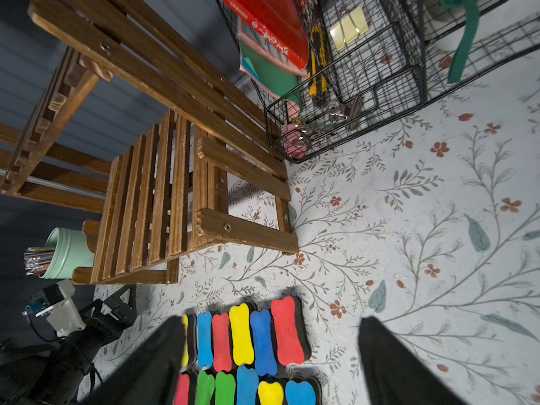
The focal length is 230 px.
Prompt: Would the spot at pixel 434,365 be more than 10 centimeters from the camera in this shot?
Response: yes

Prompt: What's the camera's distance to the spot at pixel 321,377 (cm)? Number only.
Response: 27.2

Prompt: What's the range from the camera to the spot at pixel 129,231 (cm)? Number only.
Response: 32.5

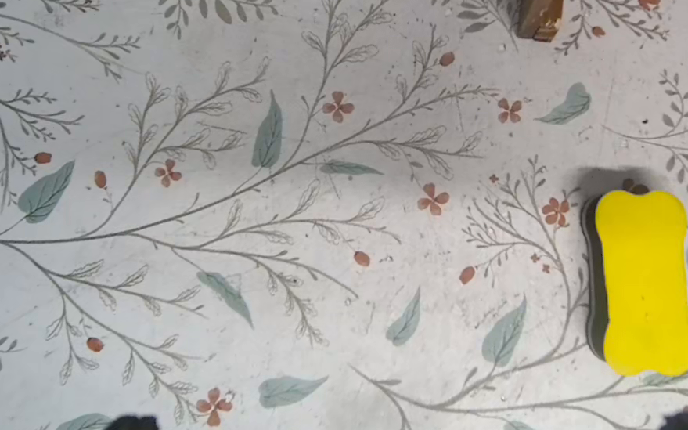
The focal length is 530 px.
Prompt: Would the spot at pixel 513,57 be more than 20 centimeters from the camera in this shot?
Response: yes

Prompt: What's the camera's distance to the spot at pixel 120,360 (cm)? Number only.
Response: 26.5

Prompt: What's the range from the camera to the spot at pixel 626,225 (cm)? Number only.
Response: 21.6

